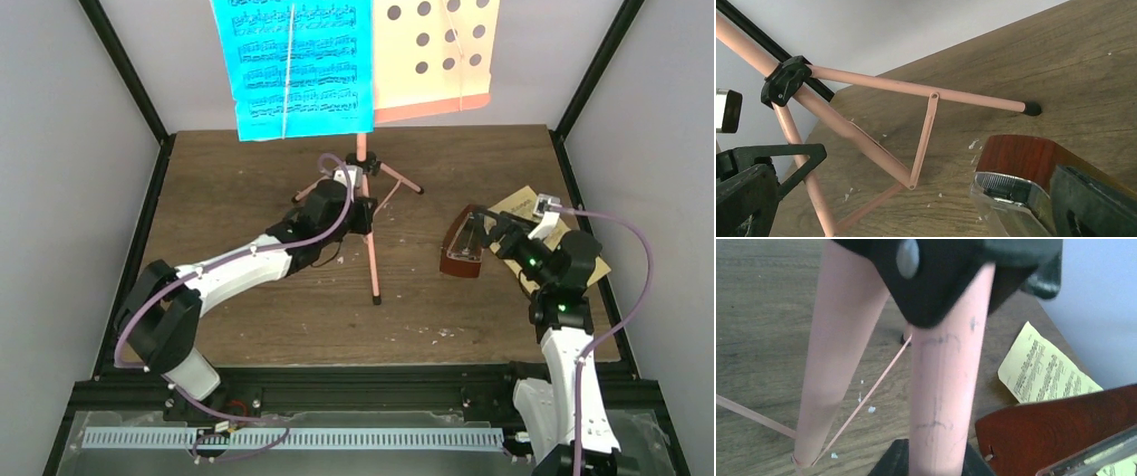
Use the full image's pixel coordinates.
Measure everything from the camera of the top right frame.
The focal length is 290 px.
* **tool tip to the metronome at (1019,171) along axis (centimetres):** 3.5
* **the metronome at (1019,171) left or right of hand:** right
